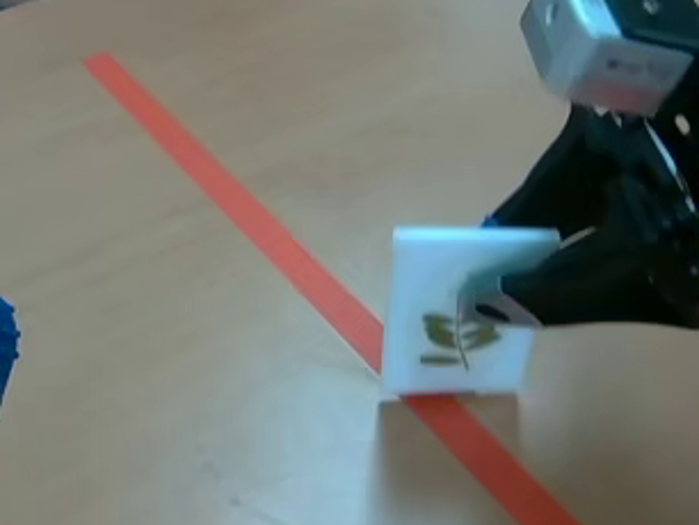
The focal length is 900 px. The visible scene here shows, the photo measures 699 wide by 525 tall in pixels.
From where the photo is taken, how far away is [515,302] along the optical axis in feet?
1.10

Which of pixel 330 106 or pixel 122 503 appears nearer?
pixel 122 503

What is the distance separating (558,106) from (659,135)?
27.2 cm

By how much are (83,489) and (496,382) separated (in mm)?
183

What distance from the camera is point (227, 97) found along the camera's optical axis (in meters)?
0.56

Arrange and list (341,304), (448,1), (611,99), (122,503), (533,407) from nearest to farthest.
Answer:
(611,99)
(122,503)
(533,407)
(341,304)
(448,1)

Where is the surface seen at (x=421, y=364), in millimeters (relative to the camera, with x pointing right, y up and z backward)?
(30, -44, -385)

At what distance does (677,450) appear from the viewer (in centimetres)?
38.4

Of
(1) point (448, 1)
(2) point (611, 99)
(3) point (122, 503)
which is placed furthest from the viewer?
(1) point (448, 1)

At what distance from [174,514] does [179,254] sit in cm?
15.1

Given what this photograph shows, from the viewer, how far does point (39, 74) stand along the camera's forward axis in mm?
582

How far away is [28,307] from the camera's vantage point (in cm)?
43.5

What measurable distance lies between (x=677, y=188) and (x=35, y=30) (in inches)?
19.14

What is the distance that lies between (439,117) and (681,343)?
8.07 inches

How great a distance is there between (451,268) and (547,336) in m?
0.10

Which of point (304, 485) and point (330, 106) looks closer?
point (304, 485)

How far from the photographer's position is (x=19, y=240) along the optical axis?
46.8cm

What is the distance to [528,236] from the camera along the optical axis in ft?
1.14

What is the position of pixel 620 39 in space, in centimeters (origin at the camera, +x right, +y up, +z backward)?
(7.4, 6.1, -25.0)

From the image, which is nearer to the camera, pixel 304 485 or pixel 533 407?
pixel 304 485

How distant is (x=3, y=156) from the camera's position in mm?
520

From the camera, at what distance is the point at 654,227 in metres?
0.29

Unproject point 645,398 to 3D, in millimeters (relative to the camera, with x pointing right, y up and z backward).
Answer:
(131, -61, -404)
